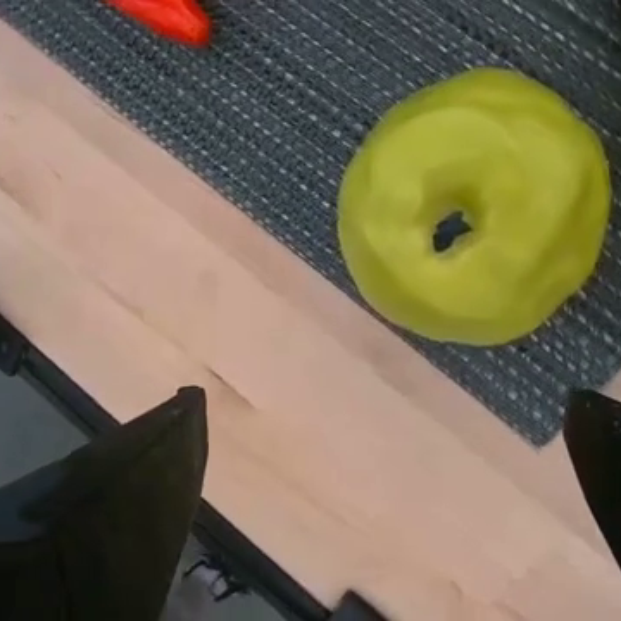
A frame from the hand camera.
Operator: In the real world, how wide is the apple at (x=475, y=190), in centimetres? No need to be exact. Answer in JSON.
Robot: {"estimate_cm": 7}
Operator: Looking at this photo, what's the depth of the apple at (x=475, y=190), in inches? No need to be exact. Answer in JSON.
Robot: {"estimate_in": 5}
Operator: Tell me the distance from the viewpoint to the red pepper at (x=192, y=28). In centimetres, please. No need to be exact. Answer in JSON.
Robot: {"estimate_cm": 19}
